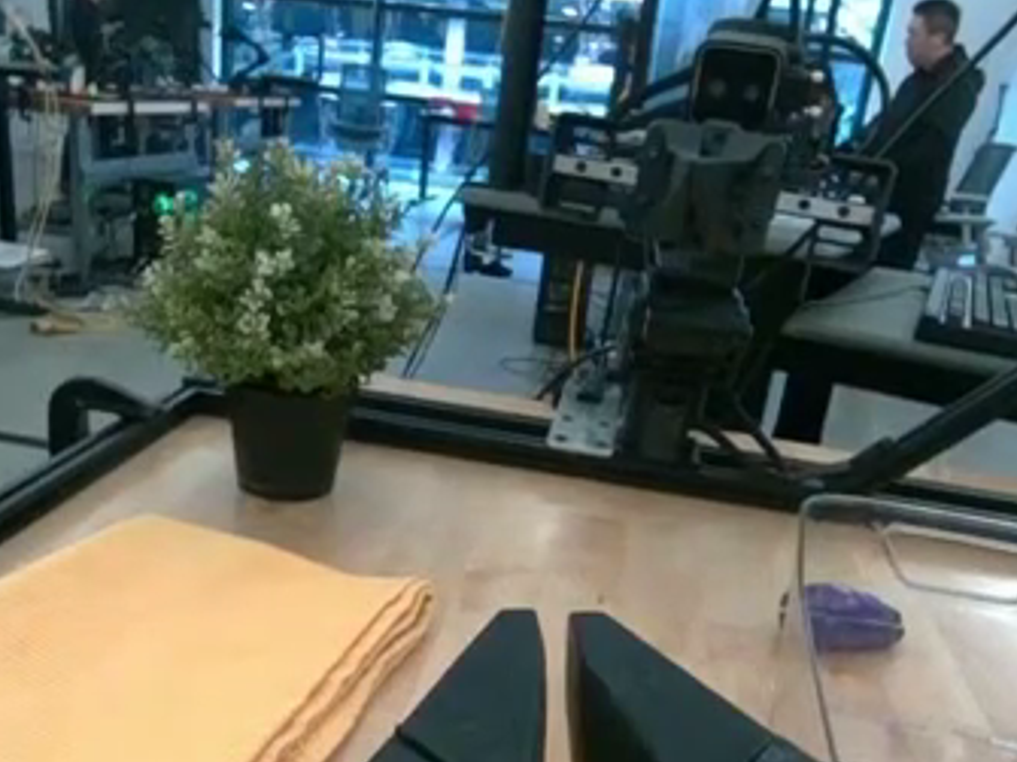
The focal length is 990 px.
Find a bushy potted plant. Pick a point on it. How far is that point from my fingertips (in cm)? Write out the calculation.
Where the fingertips would meet: pixel (563, 663), depth ~ 11.0 cm
Bushy potted plant: pixel (286, 305), depth ~ 54.8 cm
Ahead = object depth - fingertip depth = 54.8 - 11.0 = 43.8 cm
Right of the fingertips ~ -11.3 cm
Down from the fingertips ~ -12.3 cm
Total distance = sqrt(ahead**2 + right**2 + down**2) = sqrt(43.8**2 + (-11.3)**2 + (-12.3)**2) = 46.9 cm
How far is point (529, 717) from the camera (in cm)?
7.9
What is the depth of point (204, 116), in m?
4.36
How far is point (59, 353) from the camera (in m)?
3.36
